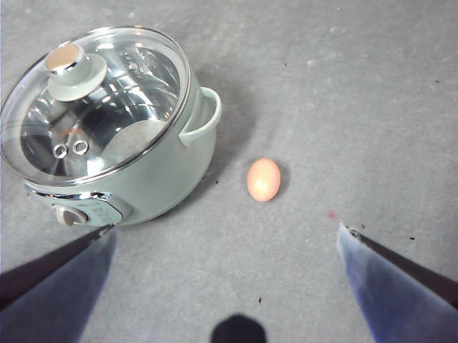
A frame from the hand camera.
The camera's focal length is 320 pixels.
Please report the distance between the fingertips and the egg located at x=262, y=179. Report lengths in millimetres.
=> 276
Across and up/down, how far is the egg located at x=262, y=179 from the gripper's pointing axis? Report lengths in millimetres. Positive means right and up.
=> 34, -81
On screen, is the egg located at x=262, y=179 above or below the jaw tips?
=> above
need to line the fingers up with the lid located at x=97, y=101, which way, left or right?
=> left
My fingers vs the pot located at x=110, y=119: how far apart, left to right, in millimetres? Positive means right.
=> -182
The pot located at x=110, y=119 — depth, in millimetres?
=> 474
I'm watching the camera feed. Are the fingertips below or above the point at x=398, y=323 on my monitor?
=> above
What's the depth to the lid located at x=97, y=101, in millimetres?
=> 450
